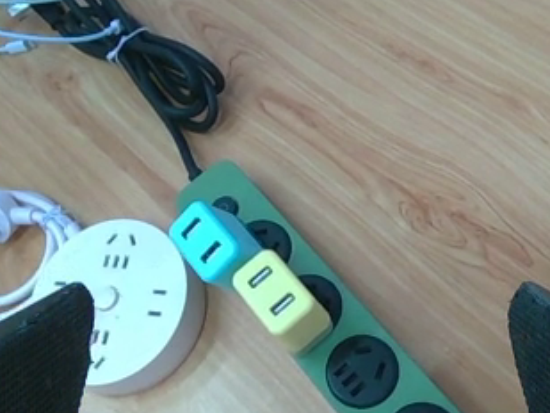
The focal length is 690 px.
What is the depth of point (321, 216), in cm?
41.7
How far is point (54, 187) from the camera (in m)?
0.475
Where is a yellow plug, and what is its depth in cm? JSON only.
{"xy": [276, 298], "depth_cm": 31.9}
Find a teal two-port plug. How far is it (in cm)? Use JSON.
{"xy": [214, 241], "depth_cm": 33.6}
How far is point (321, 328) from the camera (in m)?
0.328
